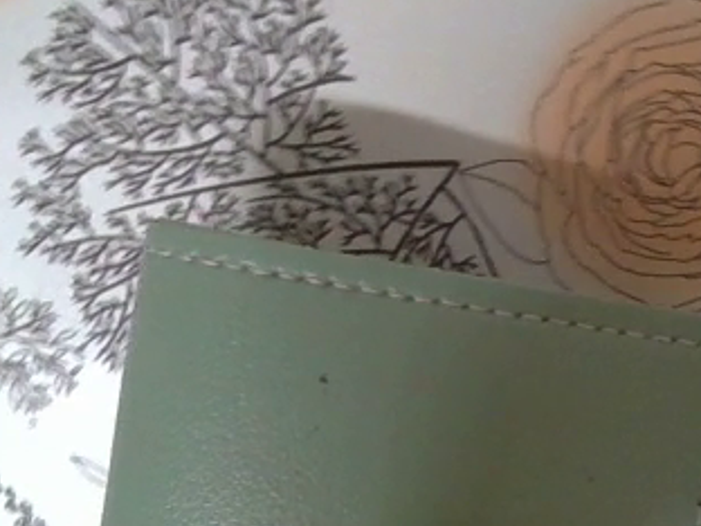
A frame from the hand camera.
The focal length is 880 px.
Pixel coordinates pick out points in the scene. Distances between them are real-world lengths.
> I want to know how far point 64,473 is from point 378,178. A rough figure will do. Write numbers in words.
Seven centimetres
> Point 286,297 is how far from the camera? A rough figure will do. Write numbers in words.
Ten centimetres
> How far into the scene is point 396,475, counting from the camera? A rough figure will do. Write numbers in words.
Ten centimetres
